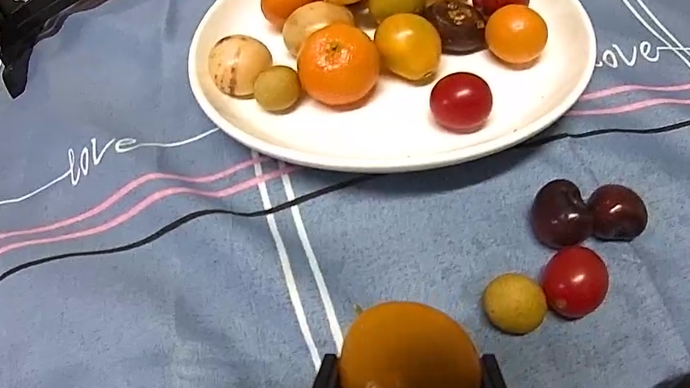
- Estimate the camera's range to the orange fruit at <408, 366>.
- Around 10.1 cm
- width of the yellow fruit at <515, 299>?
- Around 2.8 cm
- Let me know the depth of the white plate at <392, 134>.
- Around 23.7 cm
